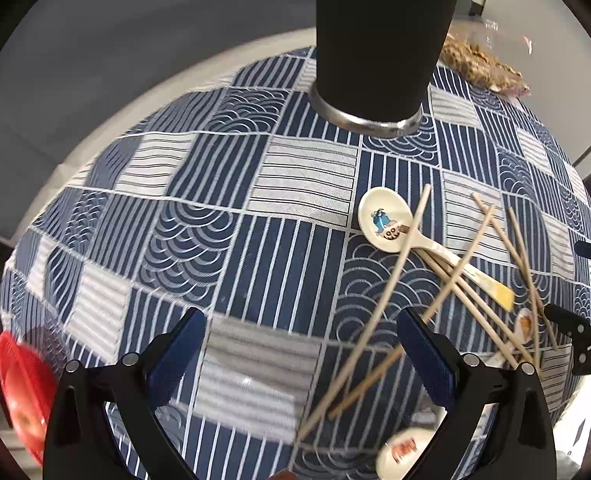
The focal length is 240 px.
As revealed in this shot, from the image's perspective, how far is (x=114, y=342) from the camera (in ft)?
0.447

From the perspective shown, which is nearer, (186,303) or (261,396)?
(261,396)

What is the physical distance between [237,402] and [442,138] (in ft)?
0.910

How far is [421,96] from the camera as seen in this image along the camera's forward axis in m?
0.160

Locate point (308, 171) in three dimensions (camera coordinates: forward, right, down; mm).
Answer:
(175, 10, -51)

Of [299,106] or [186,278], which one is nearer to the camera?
[186,278]

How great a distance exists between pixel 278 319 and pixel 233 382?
0.052 meters

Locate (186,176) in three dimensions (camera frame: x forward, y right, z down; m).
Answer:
(0.181, -0.092, -0.053)

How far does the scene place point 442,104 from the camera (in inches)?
7.98

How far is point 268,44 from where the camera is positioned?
10.26 inches

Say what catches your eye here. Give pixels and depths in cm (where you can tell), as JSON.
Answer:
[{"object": "red bowl", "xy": [18, 382]}, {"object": "black holder", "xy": [382, 49], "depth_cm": 11.3}, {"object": "cartoon-printed spoon", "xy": [389, 225], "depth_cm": 15.4}]

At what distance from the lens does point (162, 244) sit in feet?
0.532

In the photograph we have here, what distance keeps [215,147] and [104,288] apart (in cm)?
15.8

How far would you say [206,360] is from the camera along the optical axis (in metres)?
0.133

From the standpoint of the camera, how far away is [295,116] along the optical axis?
0.648ft

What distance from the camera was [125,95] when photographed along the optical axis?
21.6cm

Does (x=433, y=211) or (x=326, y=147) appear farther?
(x=326, y=147)

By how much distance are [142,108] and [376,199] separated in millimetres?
310
